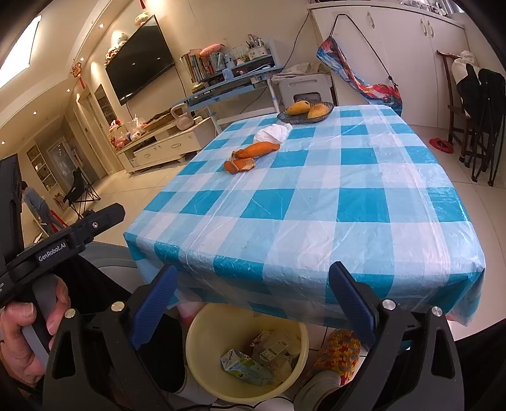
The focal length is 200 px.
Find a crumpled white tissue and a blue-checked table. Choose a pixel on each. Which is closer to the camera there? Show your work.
Crumpled white tissue: pixel (274, 133), depth ≈ 34.8 cm
Blue-checked table: pixel (316, 202), depth ≈ 20.6 cm
Compare the depths: 20.6 < 34.8
Closer: blue-checked table
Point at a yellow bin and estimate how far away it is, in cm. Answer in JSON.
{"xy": [202, 329], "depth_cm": 32.6}
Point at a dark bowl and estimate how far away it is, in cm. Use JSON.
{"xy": [285, 118], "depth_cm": 45.6}
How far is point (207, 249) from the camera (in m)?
0.20
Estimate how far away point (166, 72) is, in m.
1.50
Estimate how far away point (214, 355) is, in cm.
33.4
